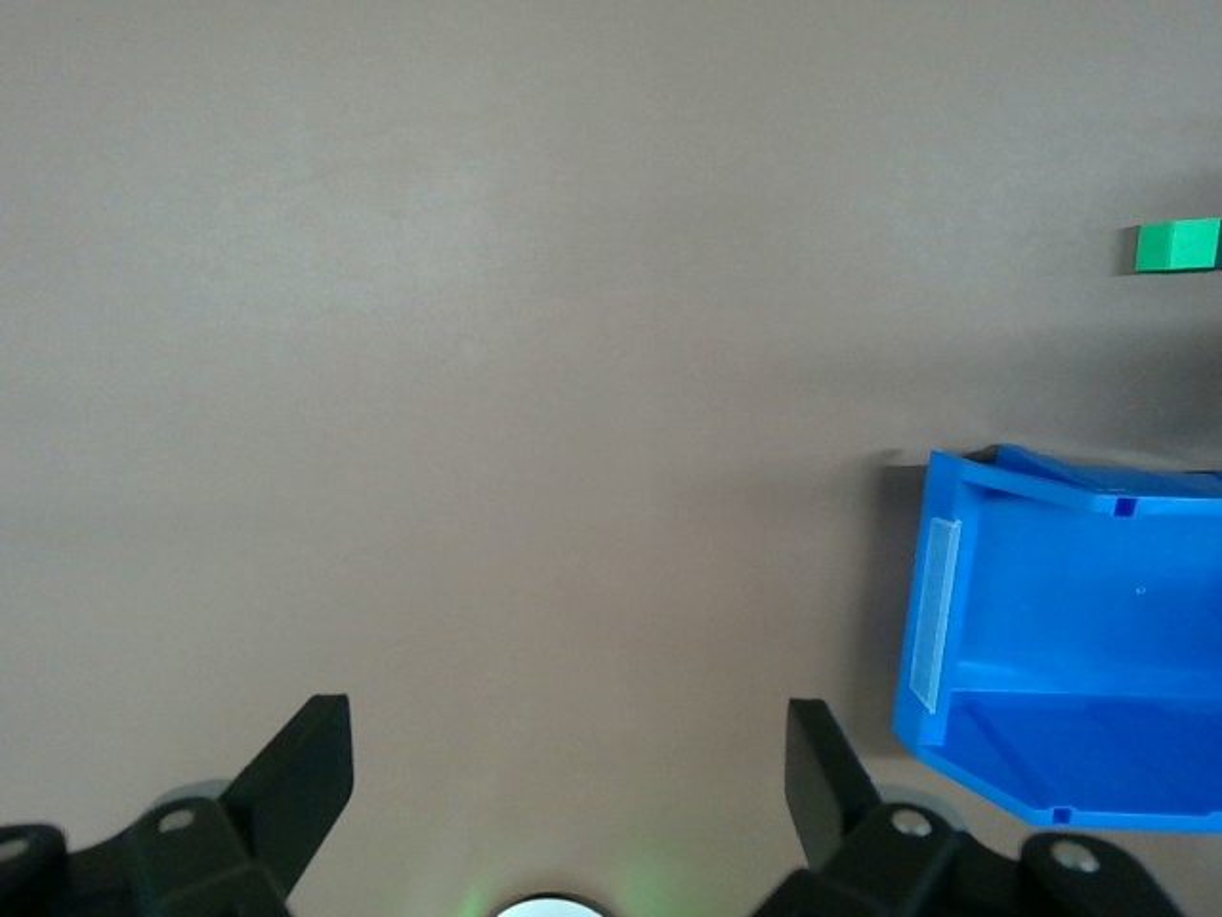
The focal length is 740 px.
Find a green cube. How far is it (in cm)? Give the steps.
Position in the image: (1179, 247)
Endpoints: (1173, 220), (1176, 272)
Size in pixels = sqrt((1176 - 1173)**2 + (272 - 220)**2) = 52 px
Physical size ~ 3.6 cm
Distance from the camera = focal length * physical size / size in pixels = 740 * 3.6 / 52 = 51.2 cm
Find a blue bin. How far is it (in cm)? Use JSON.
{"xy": [1070, 652], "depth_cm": 62.8}
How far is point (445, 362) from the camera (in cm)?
58.8
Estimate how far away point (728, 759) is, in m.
0.66
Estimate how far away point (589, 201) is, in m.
0.56
